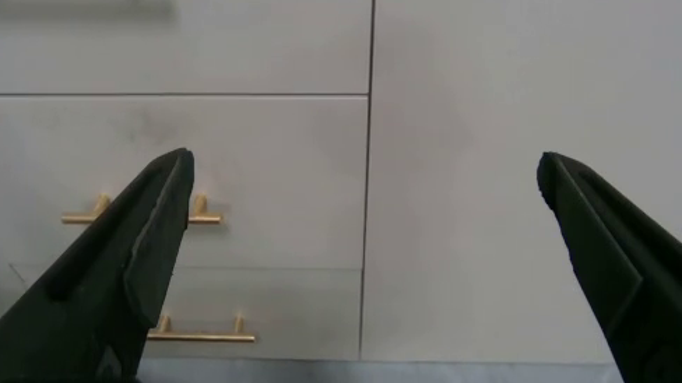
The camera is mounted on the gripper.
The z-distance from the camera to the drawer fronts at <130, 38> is 28 centimetres.
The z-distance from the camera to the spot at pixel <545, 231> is 42 centimetres.
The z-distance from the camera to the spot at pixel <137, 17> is 27 centimetres.
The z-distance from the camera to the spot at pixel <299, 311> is 52 centimetres.
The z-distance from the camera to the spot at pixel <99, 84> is 31 centimetres.
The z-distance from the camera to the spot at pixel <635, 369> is 9 centimetres.
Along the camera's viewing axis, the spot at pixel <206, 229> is 42 centimetres out.
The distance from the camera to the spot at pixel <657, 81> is 30 centimetres.
